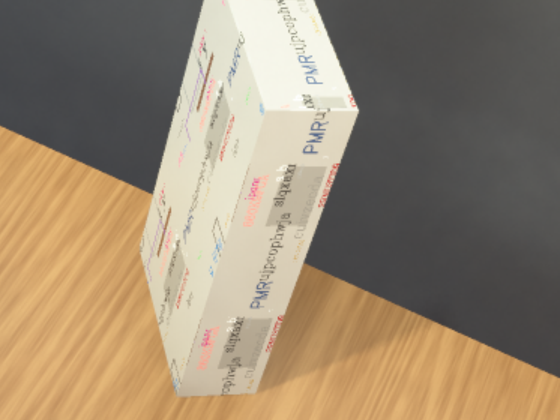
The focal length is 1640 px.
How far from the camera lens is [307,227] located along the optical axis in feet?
2.232

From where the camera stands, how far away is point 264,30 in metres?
0.657

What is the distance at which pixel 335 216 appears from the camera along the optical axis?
1047 mm

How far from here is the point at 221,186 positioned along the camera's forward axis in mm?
678

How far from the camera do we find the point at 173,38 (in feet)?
3.296

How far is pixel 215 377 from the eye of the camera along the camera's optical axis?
2.432 ft

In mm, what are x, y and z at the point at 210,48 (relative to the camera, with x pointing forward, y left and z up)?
(689, 29, 68)

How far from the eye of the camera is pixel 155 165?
107.5 cm

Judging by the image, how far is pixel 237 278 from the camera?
694 millimetres

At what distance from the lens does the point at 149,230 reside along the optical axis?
787mm
